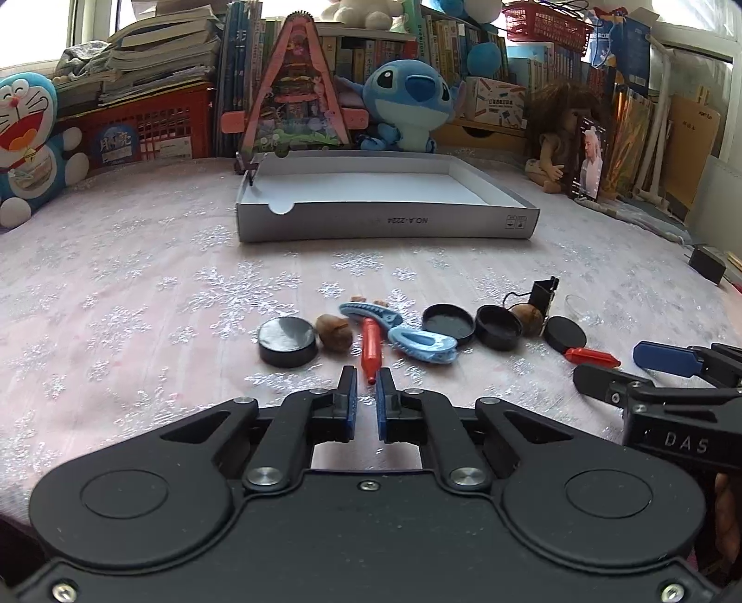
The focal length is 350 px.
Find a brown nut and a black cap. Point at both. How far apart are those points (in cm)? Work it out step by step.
Brown nut: at (334, 332), depth ~ 18.5 cm
Black cap: at (287, 340), depth ~ 17.9 cm
Gap in the image plane ~ 2.4 cm
Depth gap = 18.5 - 17.9 = 0.6 cm
Total distance = sqrt(gap in the image plane**2 + depth gap**2) = sqrt(2.4**2 + 0.6**2) = 2.5 cm
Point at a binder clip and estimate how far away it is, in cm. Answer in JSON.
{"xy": [543, 291], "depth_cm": 21.2}
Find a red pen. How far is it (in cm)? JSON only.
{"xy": [371, 348], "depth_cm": 18.0}
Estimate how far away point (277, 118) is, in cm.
45.1
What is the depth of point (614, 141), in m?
0.628
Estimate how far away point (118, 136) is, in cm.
44.7
